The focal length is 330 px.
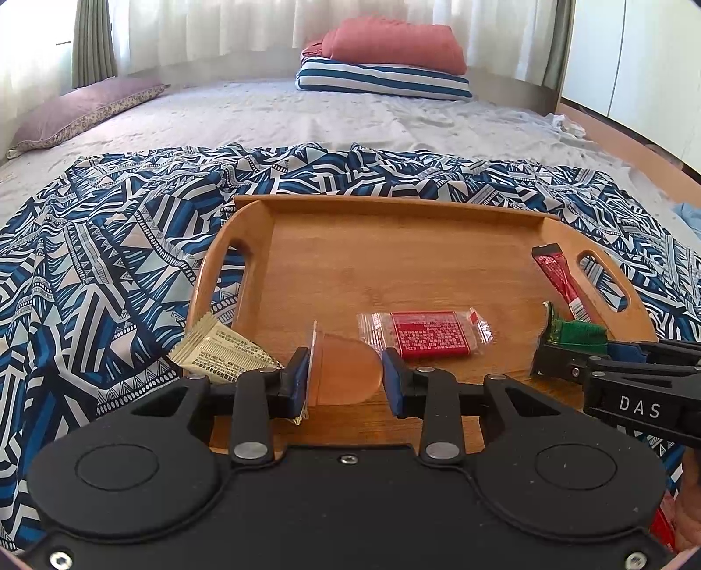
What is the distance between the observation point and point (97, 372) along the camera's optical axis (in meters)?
0.160

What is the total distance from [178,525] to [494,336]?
0.223m

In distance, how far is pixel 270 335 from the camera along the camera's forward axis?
0.206m

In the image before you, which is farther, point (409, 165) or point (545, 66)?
point (545, 66)

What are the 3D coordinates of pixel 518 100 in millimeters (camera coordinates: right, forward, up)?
(891, 1362, 919)

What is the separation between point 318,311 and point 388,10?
4.997 ft

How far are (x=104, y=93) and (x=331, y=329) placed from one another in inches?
54.57

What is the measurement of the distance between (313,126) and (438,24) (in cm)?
112.0

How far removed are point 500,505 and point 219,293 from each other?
226 mm

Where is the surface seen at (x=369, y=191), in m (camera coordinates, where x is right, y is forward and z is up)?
(0.023, 0.346, 0.092)

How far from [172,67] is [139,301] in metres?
1.507

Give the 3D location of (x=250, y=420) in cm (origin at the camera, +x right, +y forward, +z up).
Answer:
(-2.3, 7.0, -3.4)

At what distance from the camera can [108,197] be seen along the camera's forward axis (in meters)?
0.341

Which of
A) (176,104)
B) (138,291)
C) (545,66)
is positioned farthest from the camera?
(545,66)

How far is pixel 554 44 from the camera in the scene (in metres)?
1.125

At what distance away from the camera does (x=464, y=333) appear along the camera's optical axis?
0.677 feet

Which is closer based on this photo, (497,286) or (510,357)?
(510,357)

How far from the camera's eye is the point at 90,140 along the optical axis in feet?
2.022

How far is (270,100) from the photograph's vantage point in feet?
2.732

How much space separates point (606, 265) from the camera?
0.253m

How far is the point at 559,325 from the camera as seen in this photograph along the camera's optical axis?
0.183 meters

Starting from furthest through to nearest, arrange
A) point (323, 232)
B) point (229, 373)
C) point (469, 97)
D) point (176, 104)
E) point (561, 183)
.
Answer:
point (469, 97) → point (176, 104) → point (561, 183) → point (323, 232) → point (229, 373)

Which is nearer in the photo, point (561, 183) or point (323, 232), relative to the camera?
point (323, 232)
